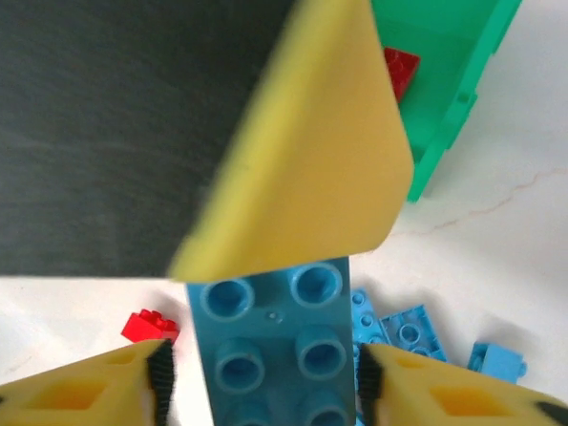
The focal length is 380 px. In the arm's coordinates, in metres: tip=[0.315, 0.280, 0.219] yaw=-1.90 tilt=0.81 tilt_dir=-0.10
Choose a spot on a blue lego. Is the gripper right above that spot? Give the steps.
Blue lego: at (274, 330)
Going straight down, the gripper lands at: (266, 359)
Error right in the picture ≈ 0.004 m
Error up in the picture ≈ 0.007 m
Picture right, in the arm's axes = (cos(yaw), sin(yaw)) = (cos(-1.90), sin(-1.90)) = (-0.323, -0.946)
Picture up, in the arm's axes = (-sin(yaw), cos(yaw)) = (0.946, -0.323)
Move = error right · picture right + error up · picture up = 0.004 · (-0.323, -0.946) + 0.007 · (0.946, -0.323) = (0.005, -0.006) m
Goal = tip + move = (0.315, 0.280) + (0.005, -0.006) = (0.320, 0.274) m
Length of the move = √(0.005² + (-0.006)²) = 0.008 m
Lined up (within 0.02 m)? 0.008 < 0.02, so yes
